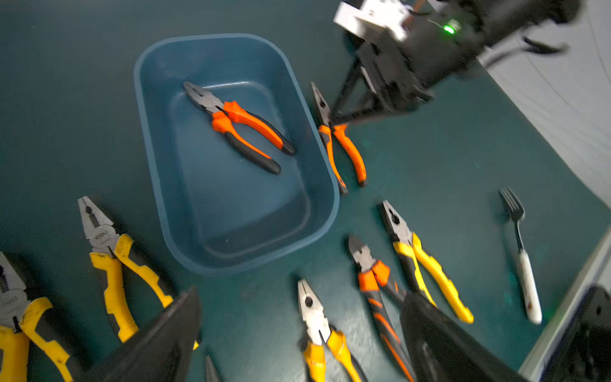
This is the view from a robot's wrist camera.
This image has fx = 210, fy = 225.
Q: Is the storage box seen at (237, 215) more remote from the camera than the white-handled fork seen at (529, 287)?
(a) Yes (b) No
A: b
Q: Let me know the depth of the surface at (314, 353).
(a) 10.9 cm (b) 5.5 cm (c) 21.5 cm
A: c
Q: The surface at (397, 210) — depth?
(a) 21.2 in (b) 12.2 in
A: b
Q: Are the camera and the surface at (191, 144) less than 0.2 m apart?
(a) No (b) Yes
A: a
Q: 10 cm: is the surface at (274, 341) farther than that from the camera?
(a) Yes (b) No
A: a
